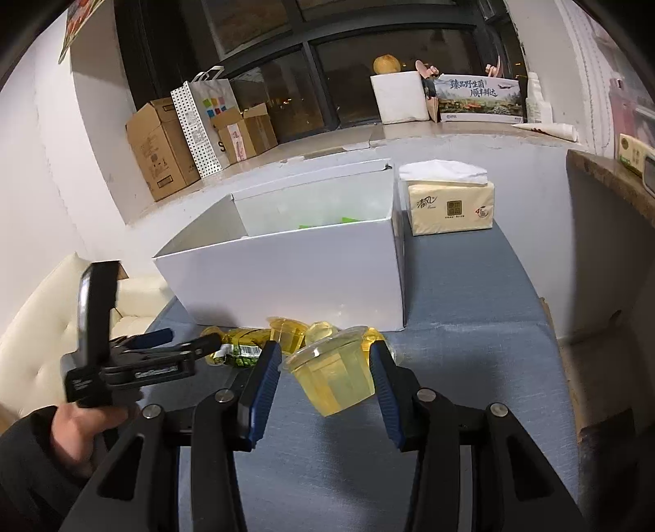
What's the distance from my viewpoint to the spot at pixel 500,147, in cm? I'd estimate 35.6 centimeters.
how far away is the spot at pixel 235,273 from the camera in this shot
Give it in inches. 9.2 inches, roughly.
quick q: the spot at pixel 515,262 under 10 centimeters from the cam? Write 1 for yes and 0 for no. 0
